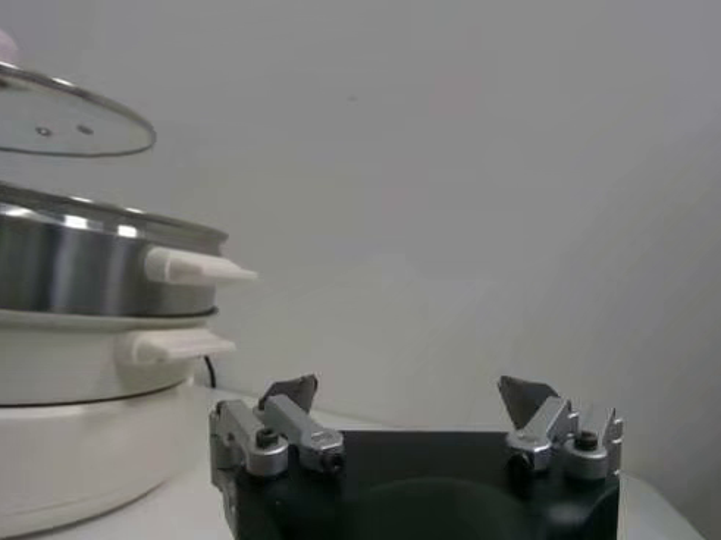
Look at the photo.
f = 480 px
Seen from the camera, pixel 46,31 lies at a depth of 81.6 cm.
Taking depth into account, pixel 541,342 and pixel 218,383 are 48.3 cm apart.
Out of pixel 541,342 and pixel 184,34, closest to the camera is pixel 541,342.
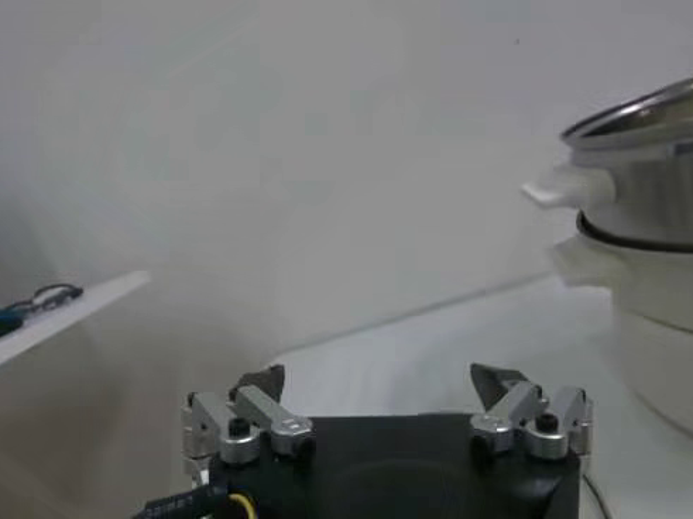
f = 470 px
Seen from the camera, pixel 669,370 lies at a depth of 30.9 cm.
Taking depth into account, pixel 34,226 and pixel 577,130 are 81.6 cm apart.
Out of pixel 422,65 and pixel 34,226, closest to the camera is pixel 422,65.
